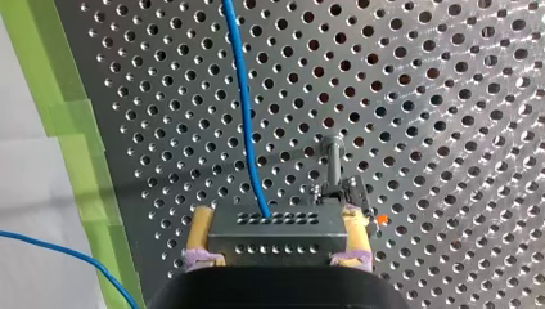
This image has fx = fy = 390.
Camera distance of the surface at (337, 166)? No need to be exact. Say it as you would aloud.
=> Ten inches
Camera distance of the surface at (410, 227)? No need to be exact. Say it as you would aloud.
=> Thirteen inches
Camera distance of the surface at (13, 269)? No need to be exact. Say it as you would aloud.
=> Sixteen inches
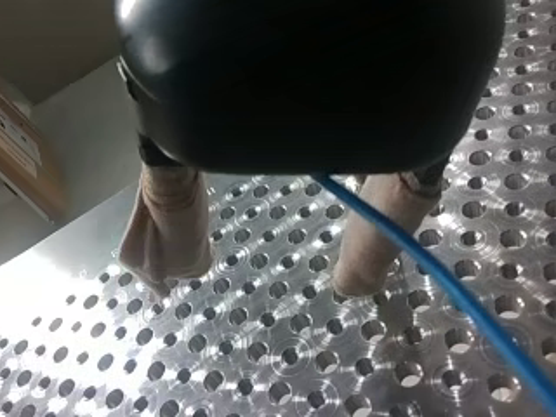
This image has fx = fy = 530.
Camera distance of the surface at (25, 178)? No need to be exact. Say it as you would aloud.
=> Fifty-four inches
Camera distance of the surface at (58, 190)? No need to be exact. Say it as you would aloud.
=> Sixty-one inches
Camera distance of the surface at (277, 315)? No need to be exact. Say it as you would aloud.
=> Eight inches
